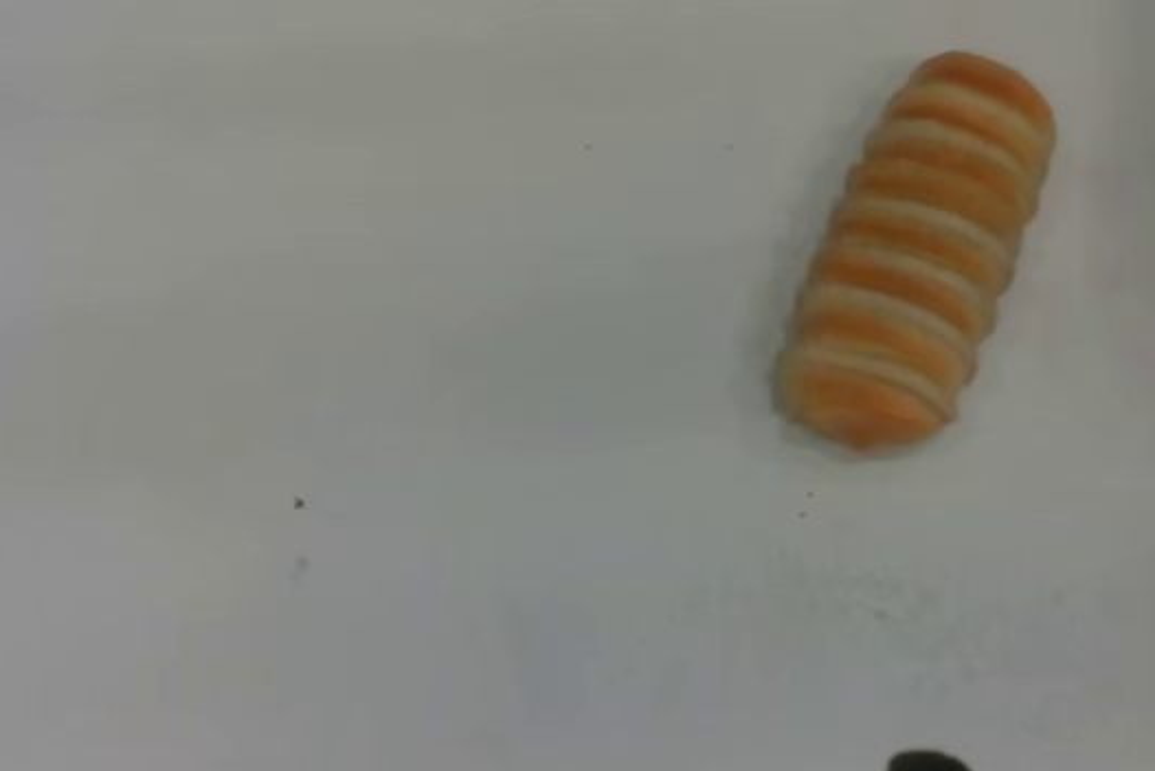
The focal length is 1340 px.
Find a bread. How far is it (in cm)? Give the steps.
Pixel: (914, 244)
Endpoints: (840, 445), (996, 63)
Apparent size = sqrt((996 - 840)**2 + (445 - 63)**2) = 413 px
Physical size ~ 14.8 cm
Depth = focal length * physical size / apparent size = 1340 * 14.8 / 413 = 48.0 cm
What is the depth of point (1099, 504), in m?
0.467
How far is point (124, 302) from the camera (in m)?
0.463
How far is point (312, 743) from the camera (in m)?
0.427
